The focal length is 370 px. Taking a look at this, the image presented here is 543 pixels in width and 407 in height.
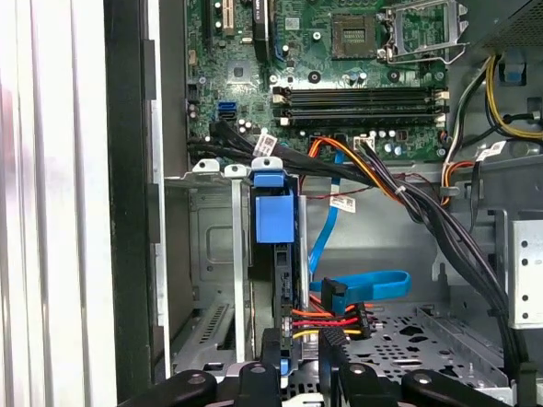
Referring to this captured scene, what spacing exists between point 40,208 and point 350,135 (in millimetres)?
314

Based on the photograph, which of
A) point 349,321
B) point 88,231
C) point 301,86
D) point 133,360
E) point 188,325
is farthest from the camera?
point 88,231

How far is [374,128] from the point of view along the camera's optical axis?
34.0 centimetres

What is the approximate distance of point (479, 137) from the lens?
34.7 cm

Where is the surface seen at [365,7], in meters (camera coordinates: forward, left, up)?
(0.342, -0.089, 0.185)

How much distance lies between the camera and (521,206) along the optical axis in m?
0.24

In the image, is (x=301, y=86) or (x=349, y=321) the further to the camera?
(x=301, y=86)

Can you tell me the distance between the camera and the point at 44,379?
1.212 feet

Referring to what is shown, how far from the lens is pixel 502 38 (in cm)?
29.3

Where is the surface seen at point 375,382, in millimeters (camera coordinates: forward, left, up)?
(106, -31, -53)

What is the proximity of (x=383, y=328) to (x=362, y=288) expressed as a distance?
0.18 m

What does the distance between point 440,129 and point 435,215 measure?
11.7 cm

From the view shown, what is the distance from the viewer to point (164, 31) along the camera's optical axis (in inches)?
10.73

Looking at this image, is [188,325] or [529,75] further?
[529,75]

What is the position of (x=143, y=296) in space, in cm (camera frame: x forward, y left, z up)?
(19.0, 6.7, -4.8)

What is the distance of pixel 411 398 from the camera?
4.17 inches

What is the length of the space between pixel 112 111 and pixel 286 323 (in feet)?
0.48

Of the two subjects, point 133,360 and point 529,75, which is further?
point 529,75

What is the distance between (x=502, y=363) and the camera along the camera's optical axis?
239 millimetres

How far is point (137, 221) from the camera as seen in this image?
0.622ft

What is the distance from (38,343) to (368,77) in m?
0.42

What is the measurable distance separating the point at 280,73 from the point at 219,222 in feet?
0.51

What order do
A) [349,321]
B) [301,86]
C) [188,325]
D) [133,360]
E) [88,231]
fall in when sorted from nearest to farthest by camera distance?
[133,360] → [349,321] → [188,325] → [301,86] → [88,231]
